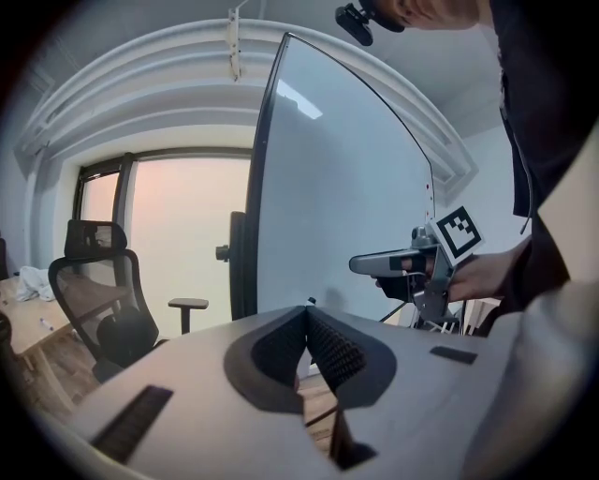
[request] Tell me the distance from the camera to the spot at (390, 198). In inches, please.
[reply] Somewhere near 16.4 inches.
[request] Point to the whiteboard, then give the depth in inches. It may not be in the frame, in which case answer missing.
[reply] (328, 217), 10.8 inches
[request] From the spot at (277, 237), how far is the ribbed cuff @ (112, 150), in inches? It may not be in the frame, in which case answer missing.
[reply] missing
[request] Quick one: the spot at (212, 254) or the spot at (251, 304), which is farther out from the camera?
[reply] The spot at (212, 254) is farther.
